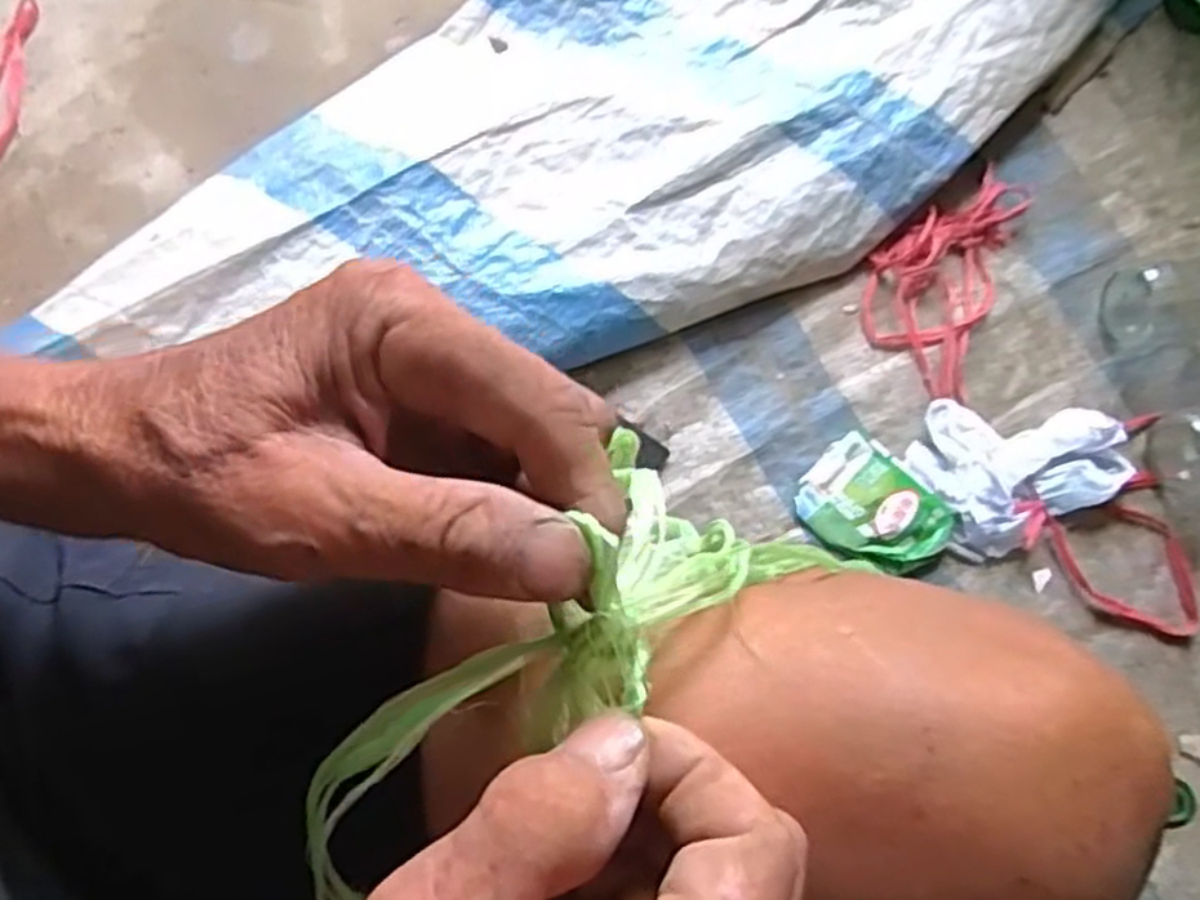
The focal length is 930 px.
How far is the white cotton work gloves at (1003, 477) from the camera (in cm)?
78.0
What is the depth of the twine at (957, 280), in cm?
80.6
